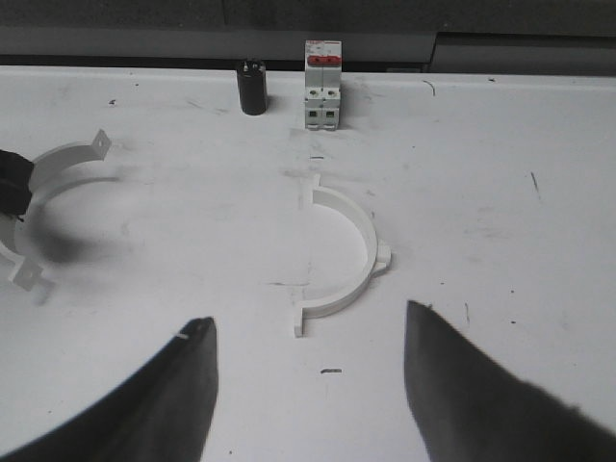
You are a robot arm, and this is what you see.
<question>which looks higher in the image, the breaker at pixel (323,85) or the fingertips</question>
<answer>The breaker at pixel (323,85).</answer>
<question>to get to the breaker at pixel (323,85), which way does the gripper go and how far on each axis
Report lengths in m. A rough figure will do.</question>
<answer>Right 0.01 m, up 0.03 m, forward 0.39 m.</answer>
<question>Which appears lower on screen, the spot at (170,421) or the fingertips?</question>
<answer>The spot at (170,421).</answer>
